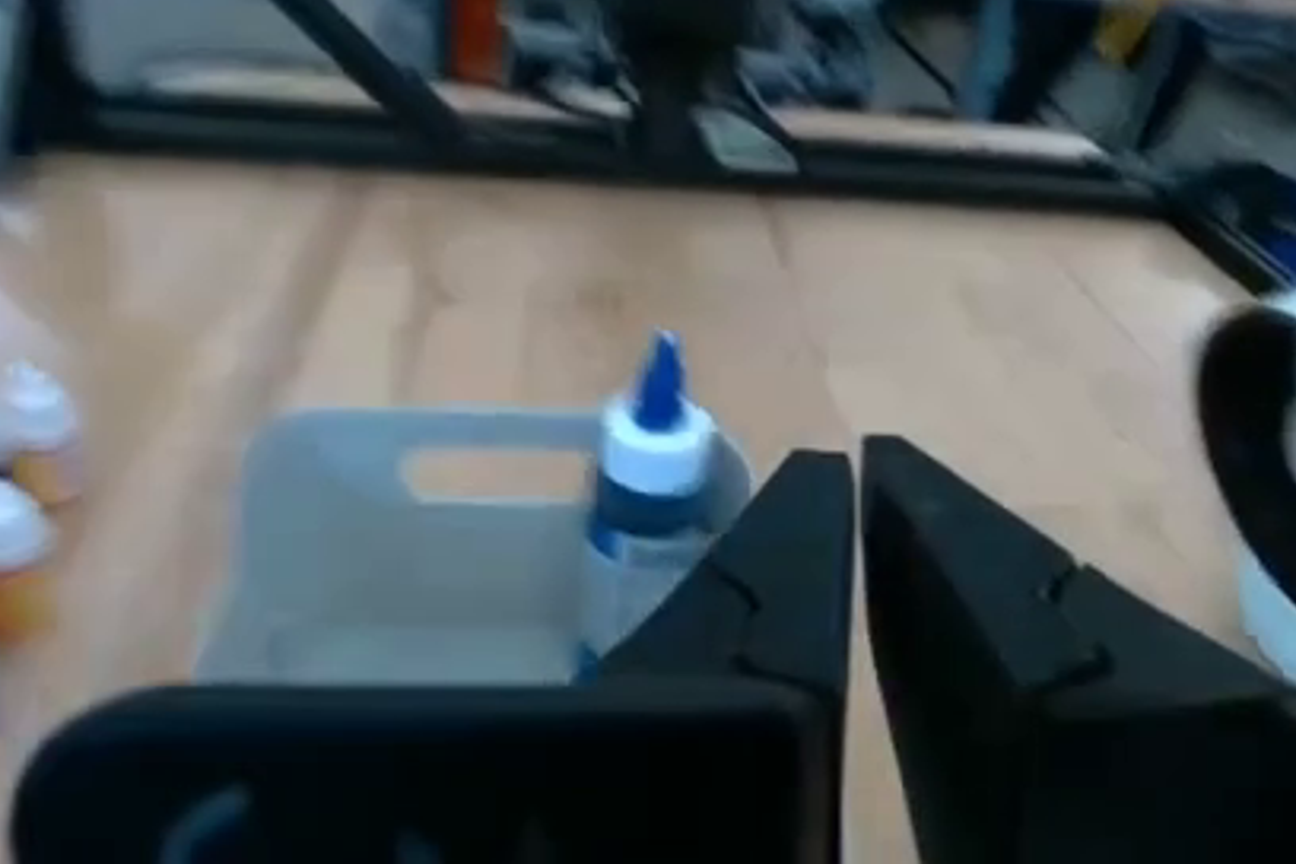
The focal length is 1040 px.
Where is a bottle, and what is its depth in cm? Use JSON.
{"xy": [646, 519], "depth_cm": 27.1}
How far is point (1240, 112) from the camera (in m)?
4.02
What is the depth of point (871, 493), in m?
0.09
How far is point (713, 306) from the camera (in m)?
0.54
